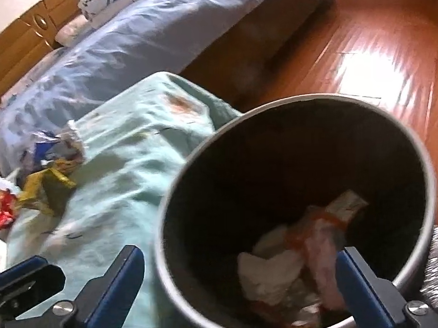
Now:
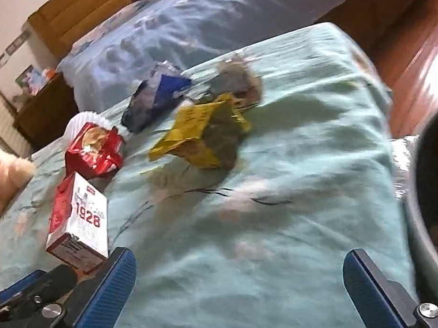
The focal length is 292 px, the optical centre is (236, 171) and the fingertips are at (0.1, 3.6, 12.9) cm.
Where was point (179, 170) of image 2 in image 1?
[41, 219]
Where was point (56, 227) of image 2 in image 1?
out of view
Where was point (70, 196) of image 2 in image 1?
out of view
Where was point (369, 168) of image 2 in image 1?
[122, 206]
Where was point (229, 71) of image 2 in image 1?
[64, 139]
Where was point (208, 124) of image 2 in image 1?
[40, 186]
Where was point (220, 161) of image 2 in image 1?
[55, 211]
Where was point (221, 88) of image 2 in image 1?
[60, 153]
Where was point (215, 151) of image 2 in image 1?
[49, 205]
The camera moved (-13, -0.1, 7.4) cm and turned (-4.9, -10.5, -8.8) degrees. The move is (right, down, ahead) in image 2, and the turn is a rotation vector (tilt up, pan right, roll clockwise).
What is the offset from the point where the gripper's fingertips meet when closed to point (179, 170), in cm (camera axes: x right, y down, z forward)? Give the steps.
In image 1: (41, 219)
Lens distortion: too large to triangulate
Estimated depth ≈ 25.7 cm
Right of the camera = (x - centre x) · depth / focal length = (179 - 236) · 25.7 / 292 = -5.0 cm
Down from the camera = (y - centre y) · depth / focal length = (170 - 171) · 25.7 / 292 = -0.1 cm
From the fingertips = (right, down, depth) - fingertips = (-5.0, -0.1, 25.7) - (0.1, 3.6, 12.9) = (-5.1, -3.7, 12.8) cm
Is that point where the fingertips would close? no
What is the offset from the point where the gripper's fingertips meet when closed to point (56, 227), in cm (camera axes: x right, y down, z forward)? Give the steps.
In image 1: out of view, so can't triangulate
Estimated depth ≈ 21.0 cm
Right of the camera ≈ -15.3 cm
Down from the camera ≈ 4.8 cm
From the fingertips = (right, down, depth) - fingertips = (-15.3, 4.8, 21.0) - (0.1, 3.6, 12.9) = (-15.4, 1.2, 8.1) cm
Is that point where the fingertips would close? no
